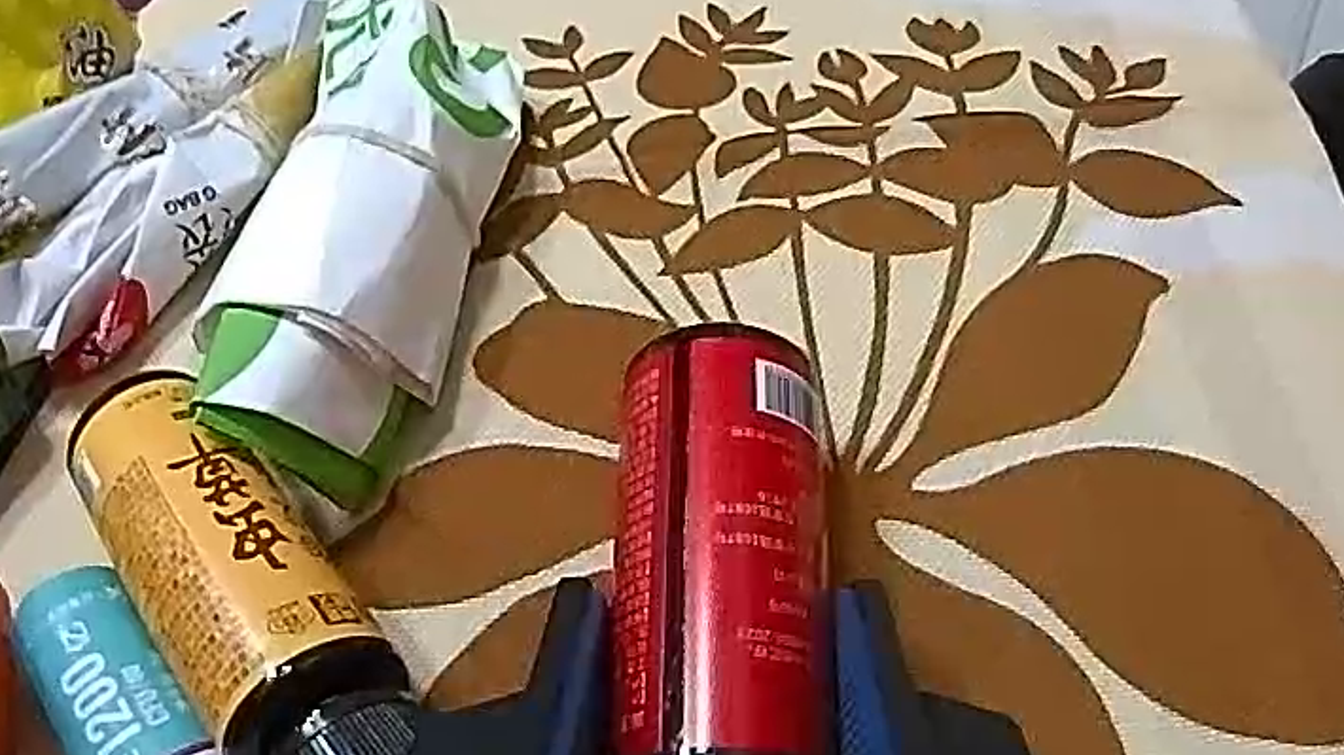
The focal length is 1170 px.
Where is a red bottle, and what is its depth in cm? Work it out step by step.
Pixel: (722, 549)
Opposite edges: (612, 655), (831, 655)
Apparent size = 831 − 612 = 219 px
True size ≈ 2.1 cm
Depth = focal length × true size ÷ apparent size = 1170 × 2.1 ÷ 219 = 11.2 cm
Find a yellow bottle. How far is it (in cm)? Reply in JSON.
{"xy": [229, 549], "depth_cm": 11.7}
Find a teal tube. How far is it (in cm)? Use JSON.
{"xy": [106, 682], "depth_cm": 11.5}
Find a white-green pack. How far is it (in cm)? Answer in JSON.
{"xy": [362, 228], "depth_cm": 14.6}
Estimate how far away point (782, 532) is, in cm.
11.7
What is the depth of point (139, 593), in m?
0.120
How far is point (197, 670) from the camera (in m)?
0.111
